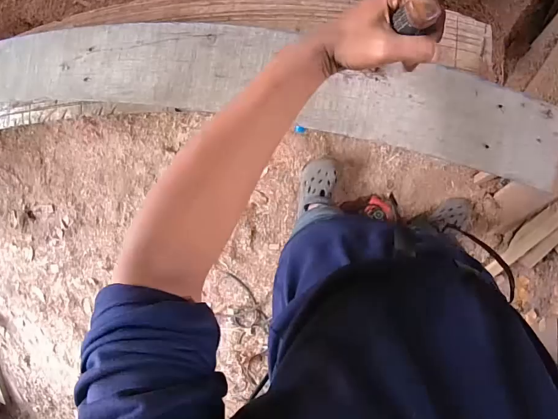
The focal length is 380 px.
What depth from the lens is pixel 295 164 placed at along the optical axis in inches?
51.17

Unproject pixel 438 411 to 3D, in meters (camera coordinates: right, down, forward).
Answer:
(0.091, 0.119, 0.184)

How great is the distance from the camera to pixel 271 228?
141.8 cm

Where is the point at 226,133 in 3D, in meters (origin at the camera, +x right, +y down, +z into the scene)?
(-0.044, -0.062, 0.303)

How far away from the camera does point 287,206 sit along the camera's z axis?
1385 mm

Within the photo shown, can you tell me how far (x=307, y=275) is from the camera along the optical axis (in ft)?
1.409

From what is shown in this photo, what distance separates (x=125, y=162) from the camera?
4.633 ft

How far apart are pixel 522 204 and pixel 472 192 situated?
0.203m

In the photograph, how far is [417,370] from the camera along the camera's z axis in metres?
0.224

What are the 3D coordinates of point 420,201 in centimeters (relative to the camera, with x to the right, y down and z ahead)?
(51.0, -3.7, 129.9)

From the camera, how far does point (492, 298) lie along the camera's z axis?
300 mm

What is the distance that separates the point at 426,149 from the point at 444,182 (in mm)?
945

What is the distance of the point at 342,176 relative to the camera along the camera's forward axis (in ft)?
4.277

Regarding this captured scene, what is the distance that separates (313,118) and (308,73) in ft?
0.413

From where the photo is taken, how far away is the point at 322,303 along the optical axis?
359 millimetres

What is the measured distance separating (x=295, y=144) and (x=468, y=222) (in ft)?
2.251
